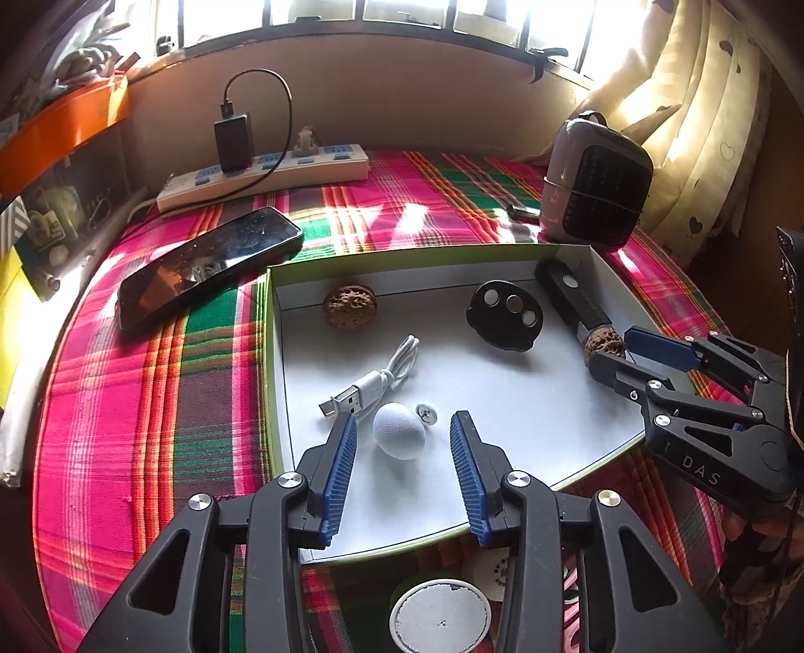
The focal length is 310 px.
Between the power strip at (332, 169) and the black round disc at (505, 315), the object deeper in the scene is the power strip.
The real width of the walnut at (350, 307) is roughly 3.0 cm.
The distance between the lens and the walnut at (350, 307) is 16.1 cm.
Between the black remote at (573, 302) and the small heater at (596, 194), the one closer to the camera is the black remote.
The camera is separated from the black phone at (206, 261) by 19.6 cm.
